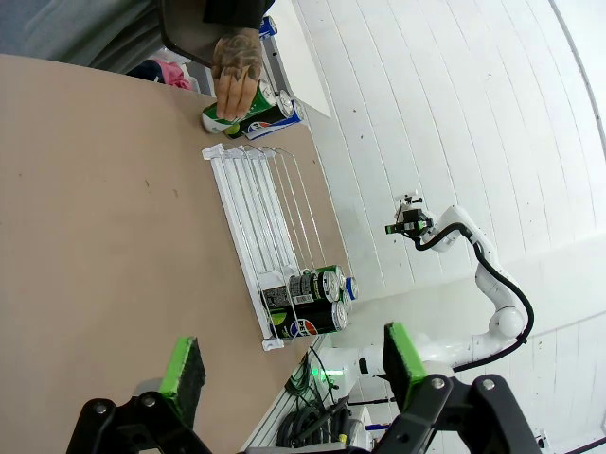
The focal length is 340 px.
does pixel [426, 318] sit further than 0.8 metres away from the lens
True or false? True
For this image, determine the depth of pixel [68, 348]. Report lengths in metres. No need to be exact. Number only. 0.27
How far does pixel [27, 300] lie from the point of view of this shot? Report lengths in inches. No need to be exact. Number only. 9
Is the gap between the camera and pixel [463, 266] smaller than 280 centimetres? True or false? True
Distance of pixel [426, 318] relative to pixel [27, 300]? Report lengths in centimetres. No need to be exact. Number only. 184
